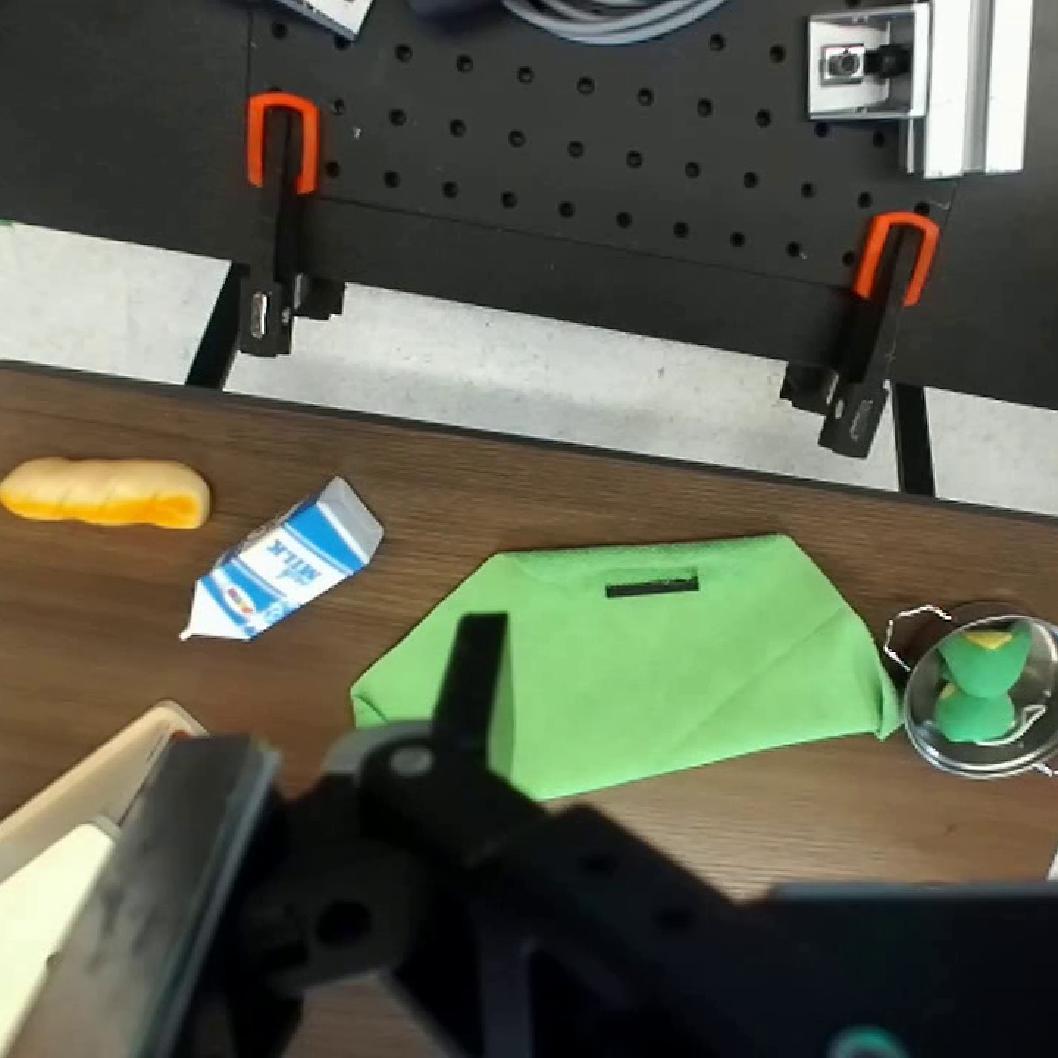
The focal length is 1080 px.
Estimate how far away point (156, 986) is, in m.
0.082
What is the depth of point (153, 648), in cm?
58.6
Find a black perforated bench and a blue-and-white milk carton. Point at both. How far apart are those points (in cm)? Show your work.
Black perforated bench: pixel (567, 278), depth: about 49.7 cm
Blue-and-white milk carton: pixel (287, 563), depth: about 52.2 cm
Difference across the image: about 19.1 cm
Depth difference = 52.2 - 49.7 = 2.5 cm
Straight-line distance = sqrt(difference across the image^2 + depth difference^2) = sqrt(19.1^2 + 2.5^2) = 19.3 cm
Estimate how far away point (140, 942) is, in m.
0.087
